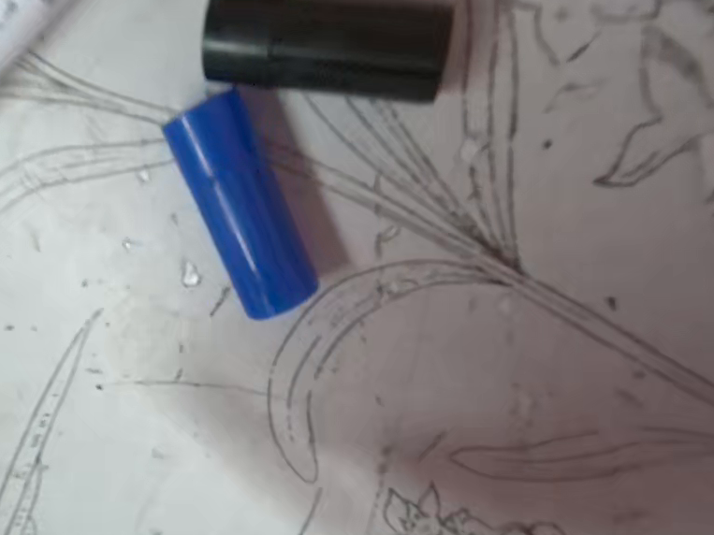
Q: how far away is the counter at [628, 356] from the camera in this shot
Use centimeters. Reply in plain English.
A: From where the picture was taken, the counter at [628, 356] is about 11.5 cm away.
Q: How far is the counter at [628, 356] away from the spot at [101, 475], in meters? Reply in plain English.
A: The distance from the counter at [628, 356] to the spot at [101, 475] is 0.097 m.
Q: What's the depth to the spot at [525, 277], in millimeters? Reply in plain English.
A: The camera is separated from the spot at [525, 277] by 113 mm.
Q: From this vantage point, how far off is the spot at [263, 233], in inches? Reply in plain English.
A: The spot at [263, 233] is at a depth of 4.0 in.
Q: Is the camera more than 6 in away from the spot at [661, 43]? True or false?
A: false
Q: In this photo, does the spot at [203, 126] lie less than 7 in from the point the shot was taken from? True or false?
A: true
